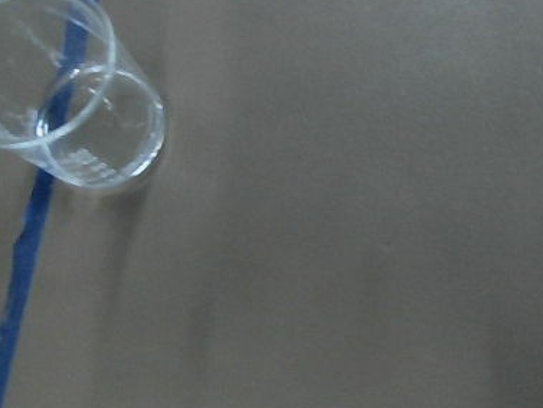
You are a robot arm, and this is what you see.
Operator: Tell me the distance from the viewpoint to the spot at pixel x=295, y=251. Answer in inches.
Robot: Around 8.9 inches.
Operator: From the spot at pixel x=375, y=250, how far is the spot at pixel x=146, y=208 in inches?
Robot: Around 3.2 inches.
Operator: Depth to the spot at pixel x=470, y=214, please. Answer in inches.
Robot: Around 8.6 inches.
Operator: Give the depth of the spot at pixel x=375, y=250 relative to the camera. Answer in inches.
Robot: Around 8.7 inches.
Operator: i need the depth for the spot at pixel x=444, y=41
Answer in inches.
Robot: Around 9.2 inches.
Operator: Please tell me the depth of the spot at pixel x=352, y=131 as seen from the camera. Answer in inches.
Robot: Around 9.1 inches.
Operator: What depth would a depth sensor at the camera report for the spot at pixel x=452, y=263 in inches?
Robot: Around 8.5 inches.
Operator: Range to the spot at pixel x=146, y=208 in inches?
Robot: Around 9.3 inches.
